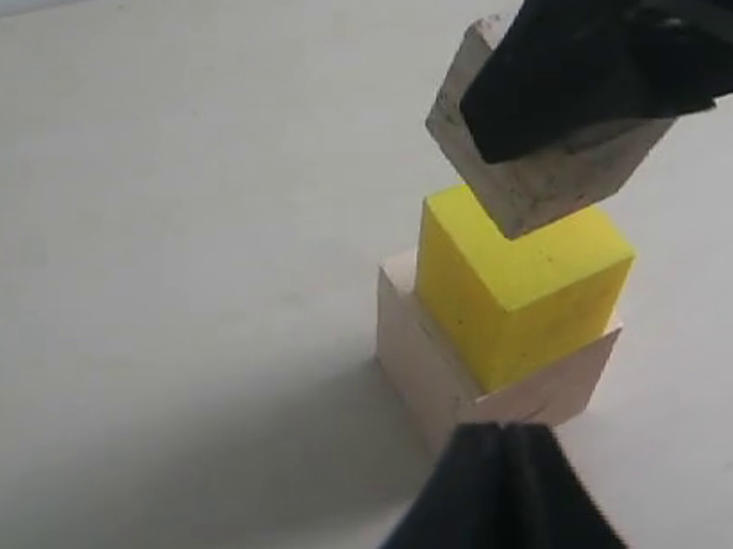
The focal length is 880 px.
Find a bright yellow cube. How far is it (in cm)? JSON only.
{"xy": [522, 303], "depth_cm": 31.2}
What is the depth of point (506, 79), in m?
0.23
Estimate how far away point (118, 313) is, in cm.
44.7
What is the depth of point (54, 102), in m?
0.53
